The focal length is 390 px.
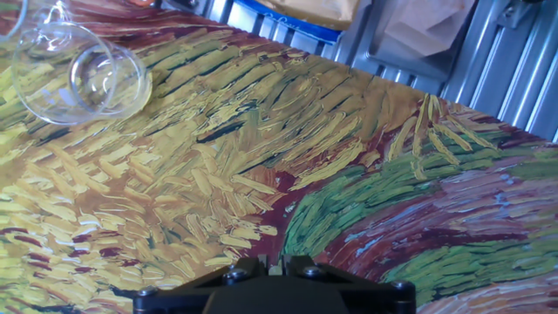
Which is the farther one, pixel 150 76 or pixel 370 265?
pixel 370 265

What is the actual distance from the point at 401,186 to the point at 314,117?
0.14m

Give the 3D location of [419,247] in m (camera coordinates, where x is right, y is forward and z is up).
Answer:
(0.175, 0.501, -0.119)

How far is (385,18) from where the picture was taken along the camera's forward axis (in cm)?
46.1

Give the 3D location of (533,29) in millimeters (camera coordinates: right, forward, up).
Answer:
(304, 477, 150)

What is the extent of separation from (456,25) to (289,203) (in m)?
0.27

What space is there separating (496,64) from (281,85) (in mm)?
263

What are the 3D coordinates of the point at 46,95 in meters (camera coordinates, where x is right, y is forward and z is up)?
(-0.267, 0.449, 0.066)

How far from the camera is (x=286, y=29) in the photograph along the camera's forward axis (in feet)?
1.54

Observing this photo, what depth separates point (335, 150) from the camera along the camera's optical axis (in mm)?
485

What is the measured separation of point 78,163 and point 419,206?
0.42 meters

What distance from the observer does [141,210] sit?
0.49m

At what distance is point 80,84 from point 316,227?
0.33 metres

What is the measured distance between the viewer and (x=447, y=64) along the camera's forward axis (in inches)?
18.45

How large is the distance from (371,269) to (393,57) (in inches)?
10.43

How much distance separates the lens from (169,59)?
468 mm

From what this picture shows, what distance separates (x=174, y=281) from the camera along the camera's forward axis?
0.50m

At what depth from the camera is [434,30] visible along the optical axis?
393 mm

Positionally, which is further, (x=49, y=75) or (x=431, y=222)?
(x=431, y=222)

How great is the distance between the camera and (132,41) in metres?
0.46
